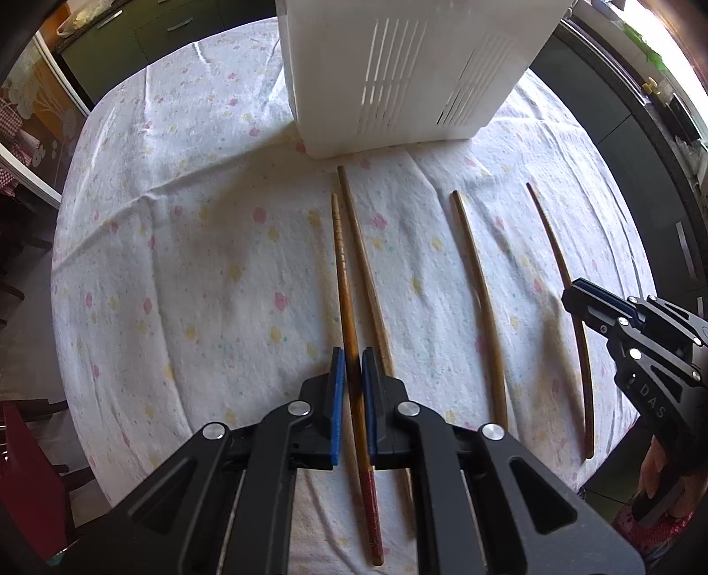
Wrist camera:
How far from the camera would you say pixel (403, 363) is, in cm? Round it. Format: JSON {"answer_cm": 13}
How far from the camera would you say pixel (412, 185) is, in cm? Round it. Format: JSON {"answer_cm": 15}
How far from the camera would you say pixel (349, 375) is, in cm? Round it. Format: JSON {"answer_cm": 12}
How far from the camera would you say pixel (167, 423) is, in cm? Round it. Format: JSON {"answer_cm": 11}
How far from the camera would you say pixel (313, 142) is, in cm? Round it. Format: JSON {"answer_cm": 14}
